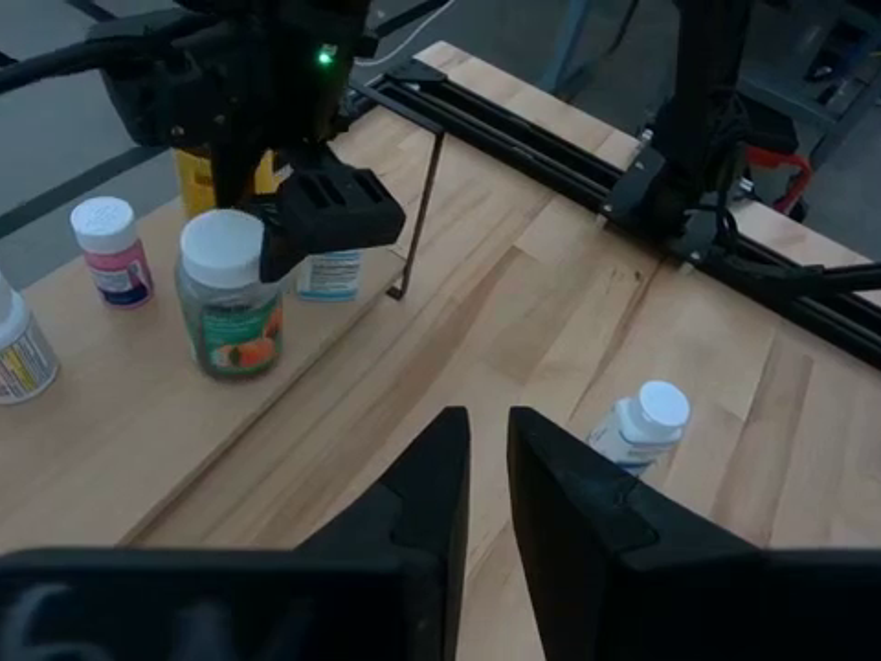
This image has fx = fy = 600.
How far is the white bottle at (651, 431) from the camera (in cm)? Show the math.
True span ≈ 5.3 cm
Edge pixels: (615, 402), (673, 448)
Apparent span = √((673 − 615)² + (448 − 402)²) = 74 px
Depth = focal length × true span / apparent span = 600 × 5.3 / 74 = 43.0 cm
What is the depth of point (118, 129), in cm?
181.8
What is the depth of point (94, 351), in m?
0.417
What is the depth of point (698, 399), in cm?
56.0
